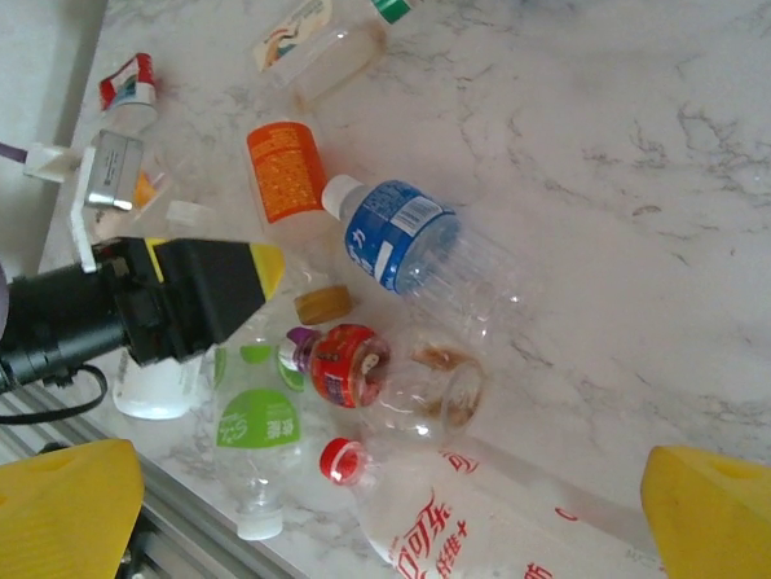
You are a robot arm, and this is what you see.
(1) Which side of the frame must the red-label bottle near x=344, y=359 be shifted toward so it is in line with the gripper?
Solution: right
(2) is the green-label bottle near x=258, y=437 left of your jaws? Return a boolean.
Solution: true
